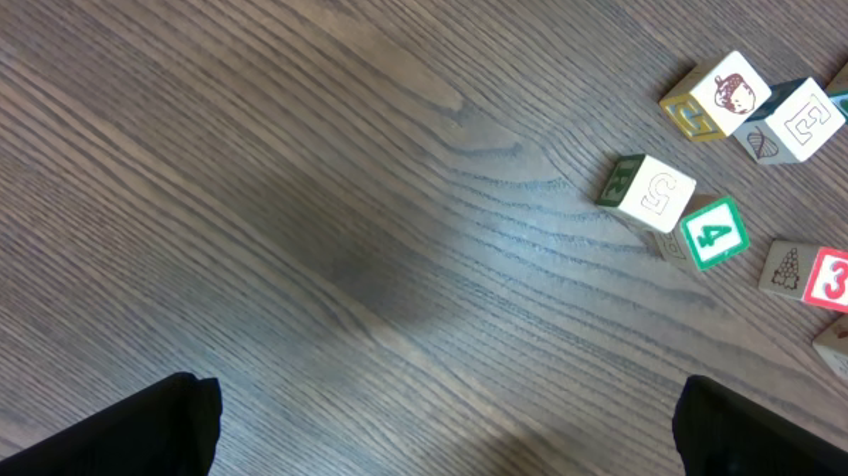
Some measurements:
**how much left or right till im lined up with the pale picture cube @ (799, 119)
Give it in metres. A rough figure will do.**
0.18 m right

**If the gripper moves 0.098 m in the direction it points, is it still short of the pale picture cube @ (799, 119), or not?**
yes

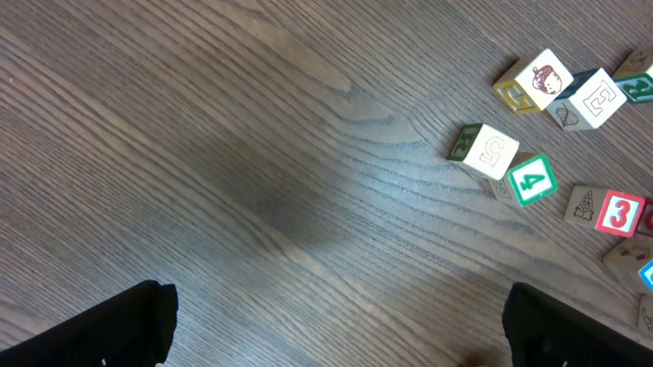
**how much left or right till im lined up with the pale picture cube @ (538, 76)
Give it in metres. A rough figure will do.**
0.14 m right

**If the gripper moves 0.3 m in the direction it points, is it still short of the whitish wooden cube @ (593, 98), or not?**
no

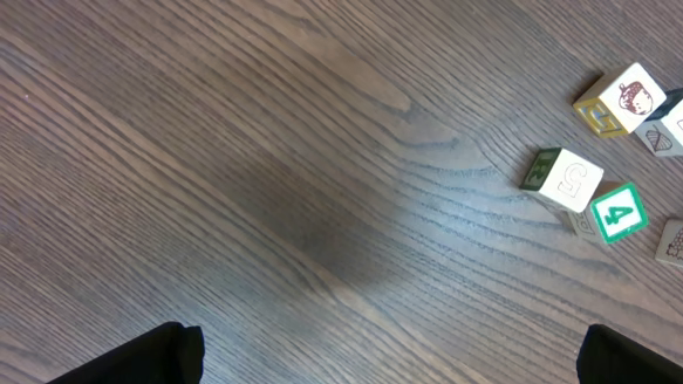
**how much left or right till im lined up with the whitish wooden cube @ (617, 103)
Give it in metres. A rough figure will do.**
0.14 m right

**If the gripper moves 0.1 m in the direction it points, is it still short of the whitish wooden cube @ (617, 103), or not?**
yes

